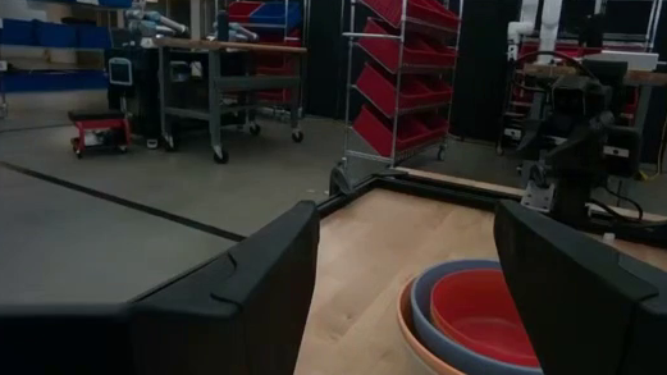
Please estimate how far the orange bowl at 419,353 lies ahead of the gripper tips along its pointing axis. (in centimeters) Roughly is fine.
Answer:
Roughly 12 cm.
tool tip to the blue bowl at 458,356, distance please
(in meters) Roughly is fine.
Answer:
Roughly 0.20 m.
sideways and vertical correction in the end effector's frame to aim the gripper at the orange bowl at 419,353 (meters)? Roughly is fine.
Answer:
Right 0.02 m, then down 0.17 m.
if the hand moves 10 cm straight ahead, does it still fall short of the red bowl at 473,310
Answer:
Yes.
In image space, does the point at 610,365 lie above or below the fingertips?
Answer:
Below.
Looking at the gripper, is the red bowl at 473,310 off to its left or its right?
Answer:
Right.
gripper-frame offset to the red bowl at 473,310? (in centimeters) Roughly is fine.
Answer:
Right 8 cm, then down 21 cm, then forward 20 cm.
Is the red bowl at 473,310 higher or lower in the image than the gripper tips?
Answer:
Lower.
